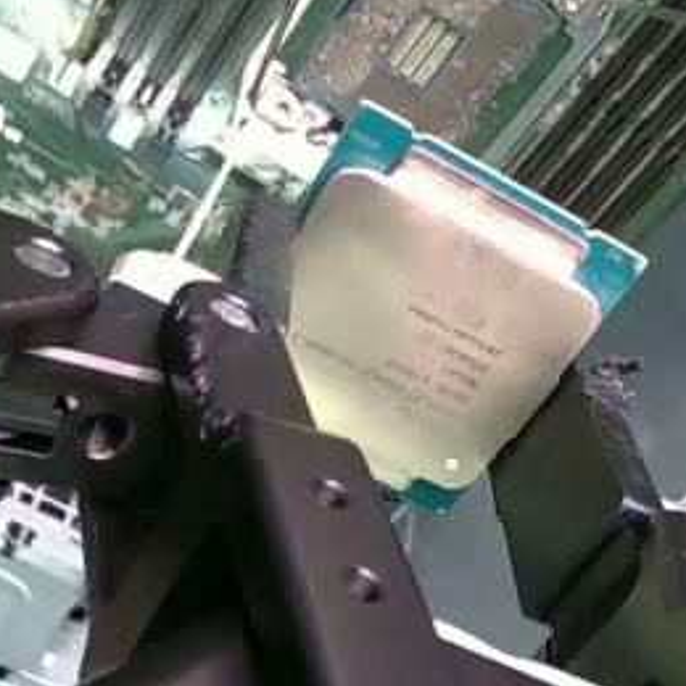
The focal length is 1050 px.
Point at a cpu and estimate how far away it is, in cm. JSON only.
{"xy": [441, 328], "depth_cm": 14.4}
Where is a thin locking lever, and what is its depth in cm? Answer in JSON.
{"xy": [684, 19], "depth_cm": 28.2}
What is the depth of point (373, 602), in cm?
7.6
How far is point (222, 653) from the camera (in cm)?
7.5
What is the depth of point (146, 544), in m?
0.101
